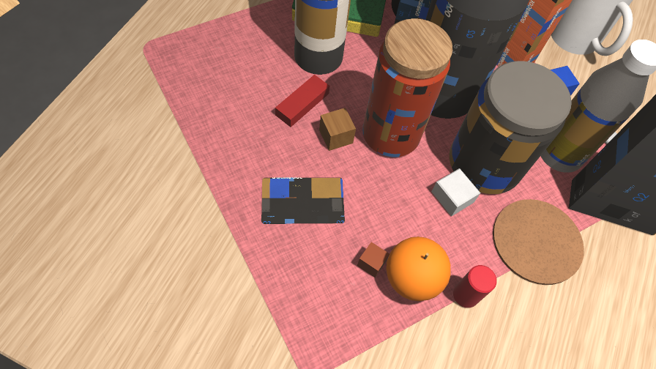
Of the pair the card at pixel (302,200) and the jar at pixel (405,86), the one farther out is the card.
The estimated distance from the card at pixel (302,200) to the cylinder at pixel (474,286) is 194mm.
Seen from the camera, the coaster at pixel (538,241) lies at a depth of 554mm.
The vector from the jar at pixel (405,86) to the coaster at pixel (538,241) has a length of 221mm.
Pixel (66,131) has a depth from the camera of 585mm.
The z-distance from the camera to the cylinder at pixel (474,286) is 476mm.
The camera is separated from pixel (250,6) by 691mm.
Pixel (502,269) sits 542mm from the camera.
